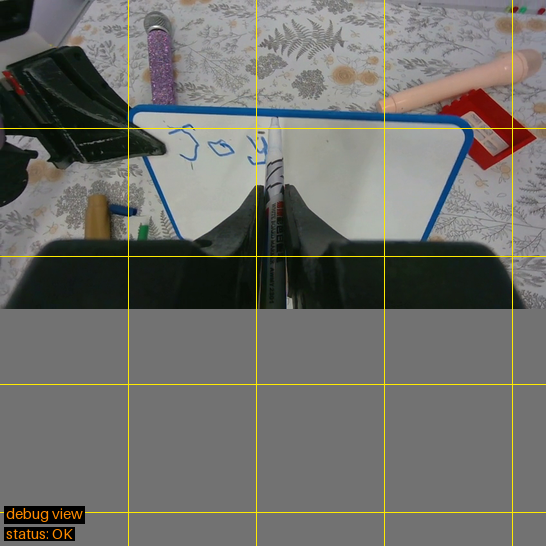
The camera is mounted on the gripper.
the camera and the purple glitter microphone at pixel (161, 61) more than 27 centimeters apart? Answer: yes
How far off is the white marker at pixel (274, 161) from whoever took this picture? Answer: 15.1 centimeters
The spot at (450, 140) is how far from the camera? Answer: 18.6 centimeters
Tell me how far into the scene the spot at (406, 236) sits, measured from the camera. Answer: 25.8 centimeters
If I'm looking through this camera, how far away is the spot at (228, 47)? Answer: 53.0 centimeters
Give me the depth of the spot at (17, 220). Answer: 45.0 centimeters
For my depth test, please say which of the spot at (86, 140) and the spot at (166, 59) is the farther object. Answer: the spot at (166, 59)
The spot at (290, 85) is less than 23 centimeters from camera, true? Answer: no
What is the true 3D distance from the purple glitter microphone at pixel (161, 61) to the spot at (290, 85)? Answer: 23.2 centimeters
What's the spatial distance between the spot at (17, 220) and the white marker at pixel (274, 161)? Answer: 52.7 centimeters
